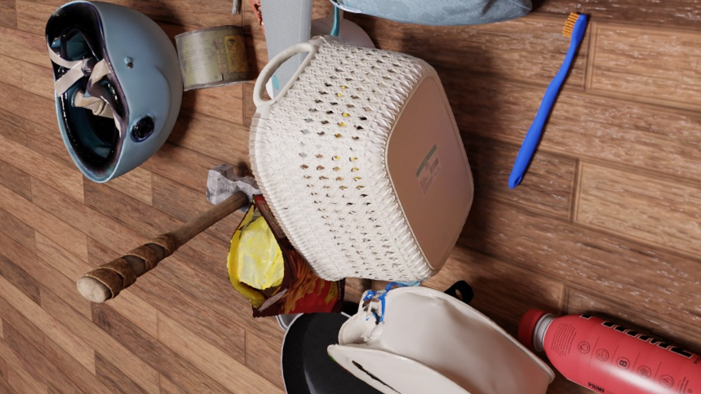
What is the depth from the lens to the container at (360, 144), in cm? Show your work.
Edge pixels: (335, 37), (335, 281)
Actual size across the line of sight ≈ 23.7 cm
Apparent size = 281 − 37 = 244 px
Focal length ≈ 750 px
Depth = focal length × actual size ÷ apparent size = 750 × 23.7 ÷ 244 = 72.8 cm
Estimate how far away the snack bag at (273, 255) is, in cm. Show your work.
Edge pixels: (246, 212), (339, 312)
Actual size across the line of sight ≈ 14.7 cm
Apparent size = √((339 − 246)² + (312 − 212)²) = 137 px
Depth = focal length × actual size ÷ apparent size = 750 × 14.7 ÷ 137 = 80.5 cm
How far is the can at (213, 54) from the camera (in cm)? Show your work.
Edge pixels: (179, 62), (246, 50)
Actual size across the line of sight ≈ 9.0 cm
Apparent size = √((246 − 179)² + (62 − 50)²) = 68 px
Depth = focal length × actual size ÷ apparent size = 750 × 9.0 ÷ 68 = 99.3 cm
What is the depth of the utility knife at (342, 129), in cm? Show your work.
Edge pixels: (337, 70), (345, 189)
Actual size across the line of sight ≈ 13.0 cm
Apparent size = √((345 − 337)² + (189 − 70)²) = 119 px
Depth = focal length × actual size ÷ apparent size = 750 × 13.0 ÷ 119 = 81.9 cm
